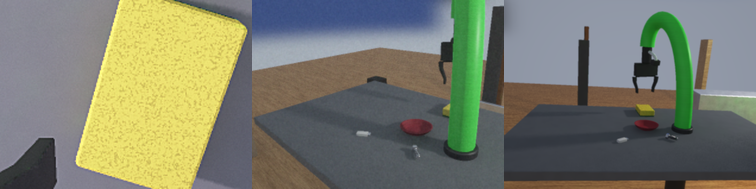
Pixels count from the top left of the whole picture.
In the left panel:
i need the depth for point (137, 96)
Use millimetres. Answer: 237 millimetres
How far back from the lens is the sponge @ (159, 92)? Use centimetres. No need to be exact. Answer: 23 centimetres
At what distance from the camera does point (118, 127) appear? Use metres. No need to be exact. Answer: 0.24 metres
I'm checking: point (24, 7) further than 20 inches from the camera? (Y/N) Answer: N
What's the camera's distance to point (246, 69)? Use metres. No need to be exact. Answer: 0.26 metres
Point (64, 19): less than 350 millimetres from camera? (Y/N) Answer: Y
